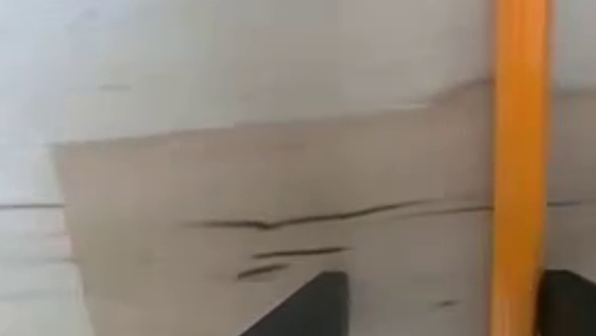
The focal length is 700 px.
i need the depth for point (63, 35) Estimated at 9.8 centimeters.
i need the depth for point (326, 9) Estimated at 9.4 centimeters.
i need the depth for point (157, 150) Estimated at 10.2 centimeters.
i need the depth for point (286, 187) Estimated at 10.2 centimeters.
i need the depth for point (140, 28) Estimated at 9.7 centimeters.
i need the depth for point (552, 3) Estimated at 9.0 centimeters.
